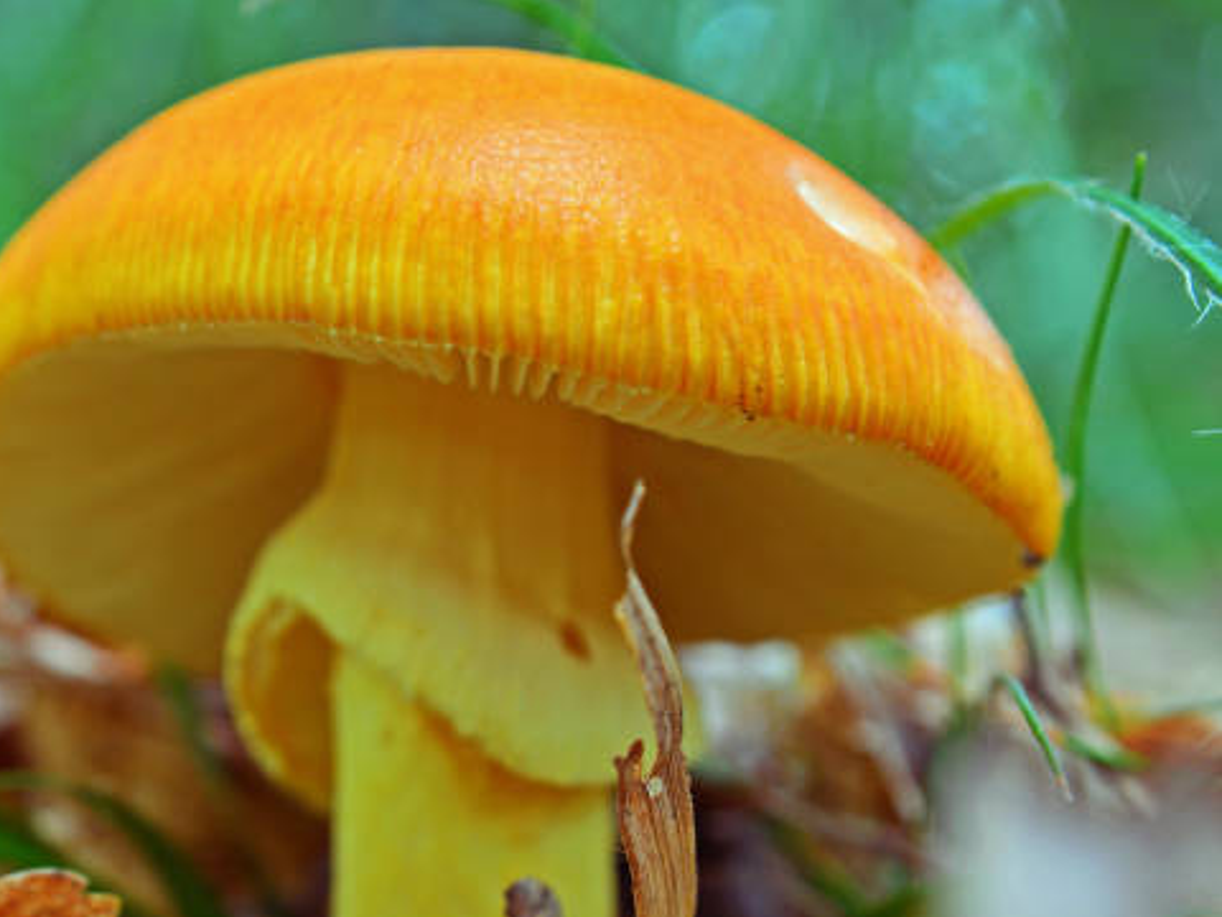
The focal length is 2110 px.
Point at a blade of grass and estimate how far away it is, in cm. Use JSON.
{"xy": [1080, 469], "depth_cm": 20.3}
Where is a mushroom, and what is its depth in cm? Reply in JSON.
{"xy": [467, 477], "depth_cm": 18.8}
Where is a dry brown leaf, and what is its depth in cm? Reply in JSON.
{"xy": [653, 841], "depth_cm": 16.5}
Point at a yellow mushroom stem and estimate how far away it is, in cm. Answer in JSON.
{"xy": [449, 734], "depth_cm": 19.1}
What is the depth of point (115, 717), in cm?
26.6
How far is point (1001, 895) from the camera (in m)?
0.11
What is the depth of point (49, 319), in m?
0.17
